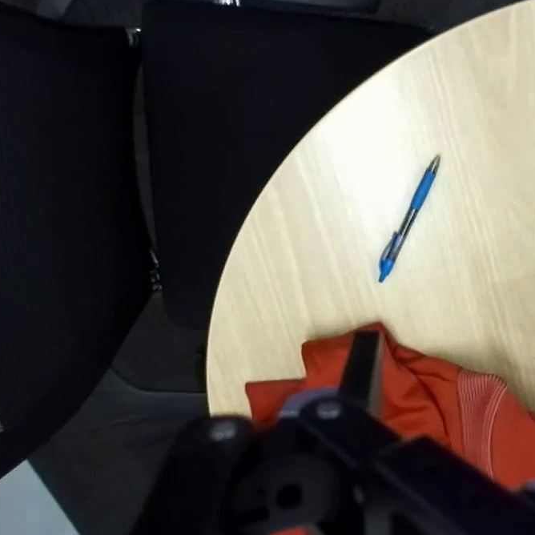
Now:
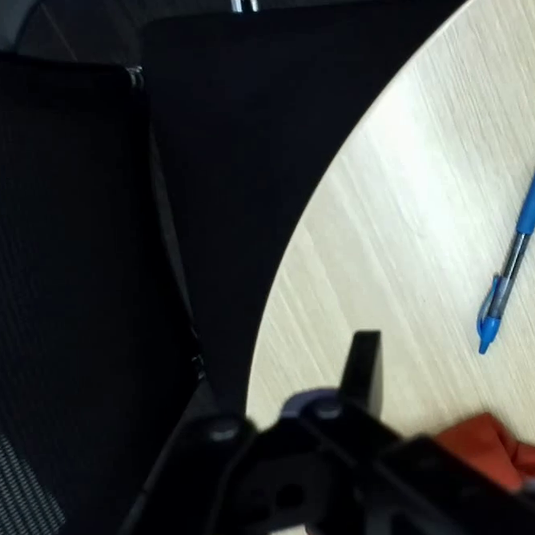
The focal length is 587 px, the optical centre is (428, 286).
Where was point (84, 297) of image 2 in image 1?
[88, 210]
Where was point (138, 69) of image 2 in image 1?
[137, 31]
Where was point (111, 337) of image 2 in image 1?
[103, 243]
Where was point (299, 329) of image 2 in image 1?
[260, 252]
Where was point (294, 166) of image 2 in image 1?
[257, 130]
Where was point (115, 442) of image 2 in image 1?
[100, 322]
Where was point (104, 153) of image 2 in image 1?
[109, 100]
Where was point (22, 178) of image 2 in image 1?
[57, 116]
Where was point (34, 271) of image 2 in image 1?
[59, 186]
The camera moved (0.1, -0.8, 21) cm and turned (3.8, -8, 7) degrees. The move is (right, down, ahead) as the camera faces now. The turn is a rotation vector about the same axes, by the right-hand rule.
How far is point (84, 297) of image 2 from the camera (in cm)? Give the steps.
Same point in image 1: (88, 210)
Lens distortion: small
Without the rotation = (88, 210) rotated by (-3.8, 8, -7) degrees = (187, 287)
Disparity in x = 187 − 84 = 103 px
Pixels from centre = 187 − 428 = -241 px
Depth = (focal length × move right − pixels from centre × move ahead) ÷ disparity = (587 × 0.1 − (-241) × 21) ÷ 103 = (58.7 − (-5061)) ÷ 103 = 5119.7 ÷ 103 = 49.7 cm
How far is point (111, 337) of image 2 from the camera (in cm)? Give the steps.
Same point in image 1: (103, 243)
Lens distortion: small
Without the rotation = (103, 243) rotated by (-3.8, 8, -7) degrees = (203, 316)
Disparity in x = 203 − 111 = 92 px
Pixels from centre = 203 − 428 = -225 px
Depth = (focal length × move right − pixels from centre × move ahead) ÷ disparity = (587 × 0.1 − (-225) × 21) ÷ 92 = (58.7 − (-4725)) ÷ 92 = 4783.7 ÷ 92 = 52.0 cm
